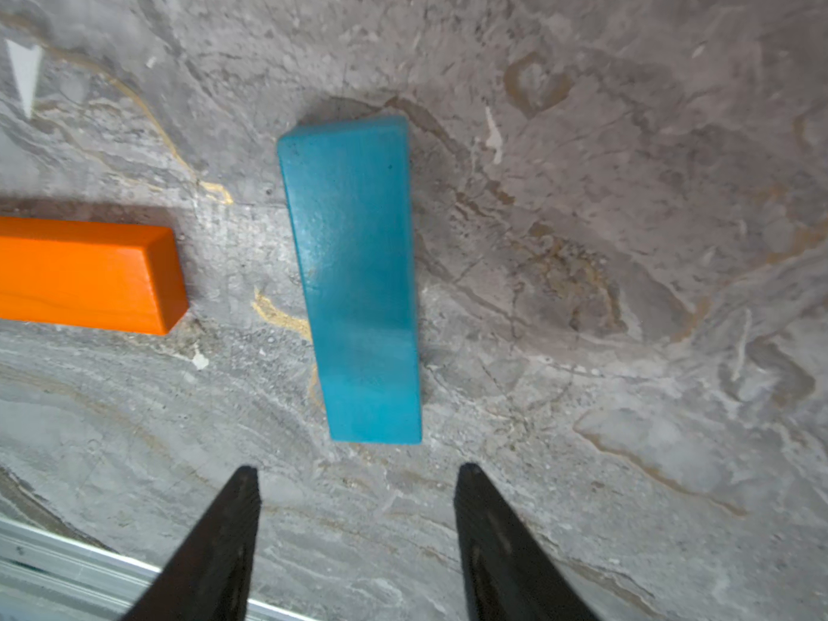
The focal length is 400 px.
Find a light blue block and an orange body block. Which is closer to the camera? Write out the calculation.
Light blue block: pixel (346, 160), depth ≈ 9.2 cm
Orange body block: pixel (87, 274), depth ≈ 11.7 cm
Compare the depths: 9.2 < 11.7
Closer to the camera: light blue block
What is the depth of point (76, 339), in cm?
14.9
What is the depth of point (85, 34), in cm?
10.3
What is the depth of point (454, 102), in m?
0.096
